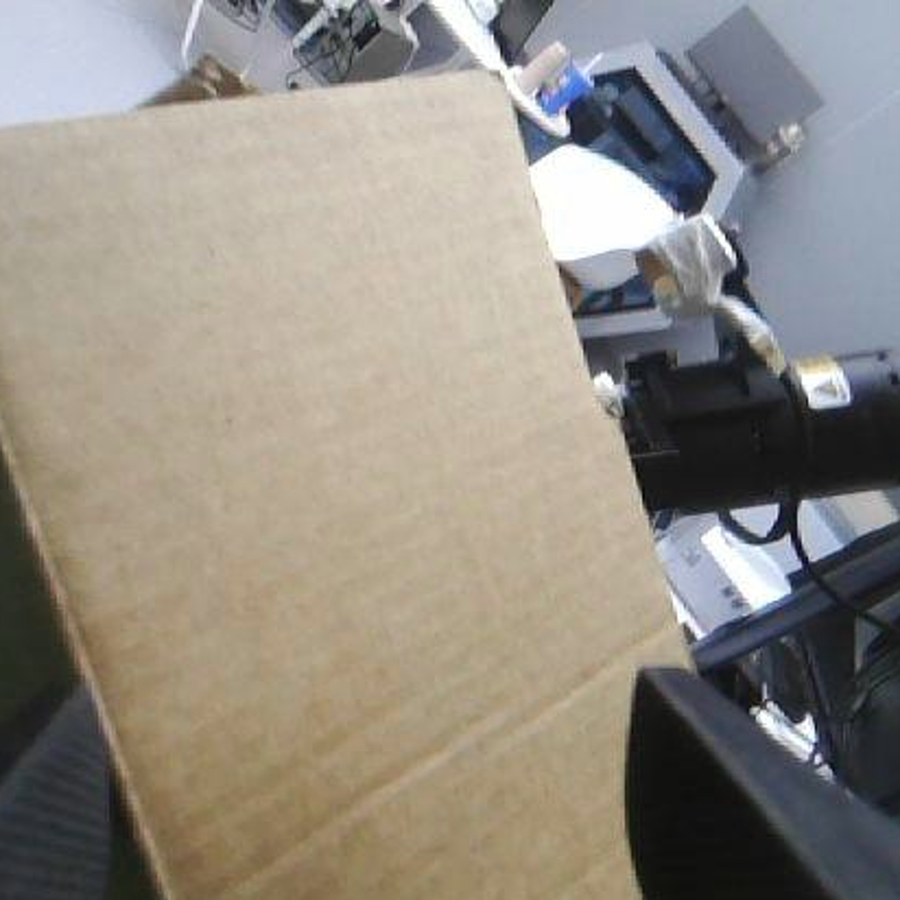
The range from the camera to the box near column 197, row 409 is 5.1 inches.
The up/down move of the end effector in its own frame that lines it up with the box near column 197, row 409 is 1.3 inches up.
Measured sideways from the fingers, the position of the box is 0.8 inches left.
